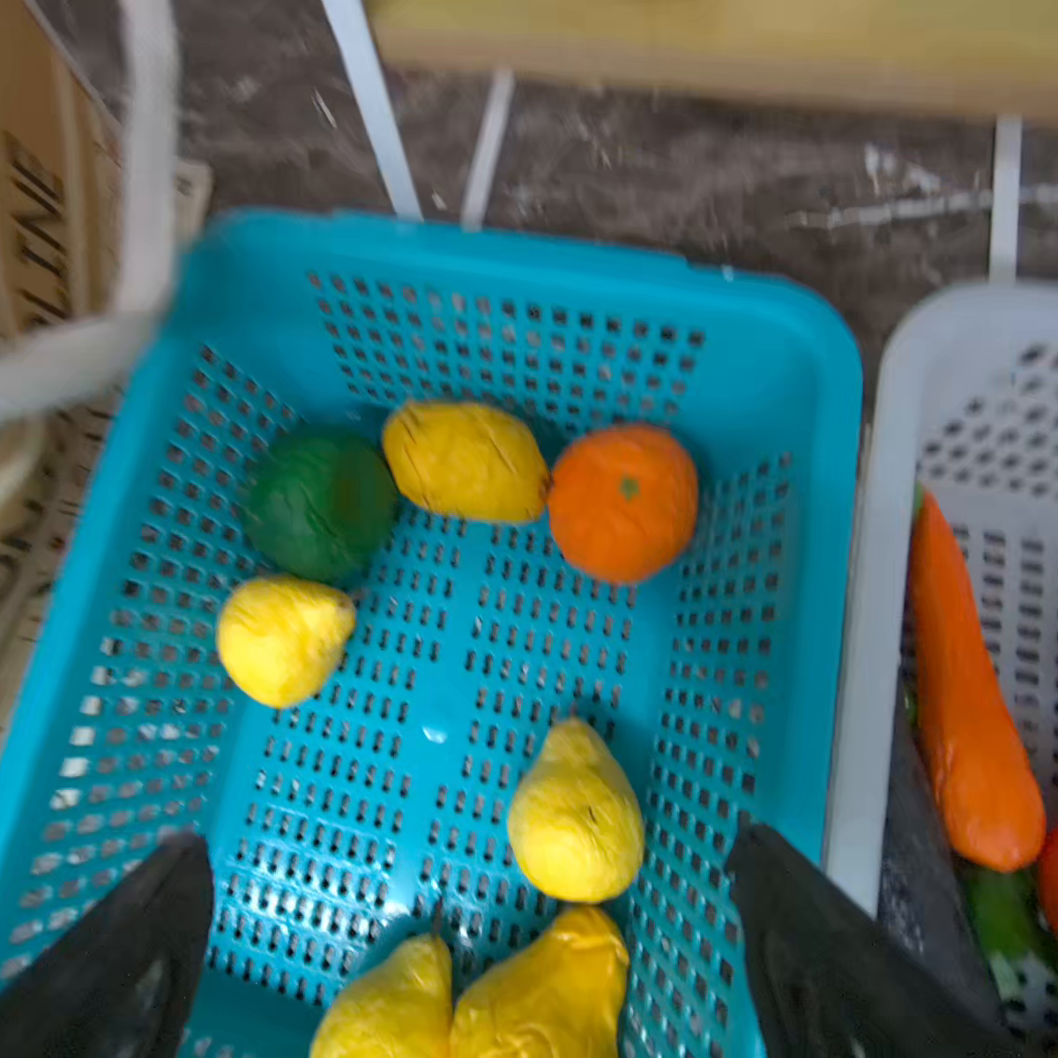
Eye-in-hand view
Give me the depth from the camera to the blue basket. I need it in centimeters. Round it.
about 29 cm
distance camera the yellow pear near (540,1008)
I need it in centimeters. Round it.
about 22 cm
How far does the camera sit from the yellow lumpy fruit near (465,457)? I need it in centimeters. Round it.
about 26 cm
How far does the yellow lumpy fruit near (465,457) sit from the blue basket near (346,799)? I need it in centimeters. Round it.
about 17 cm
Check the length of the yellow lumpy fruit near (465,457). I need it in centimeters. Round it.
about 7 cm
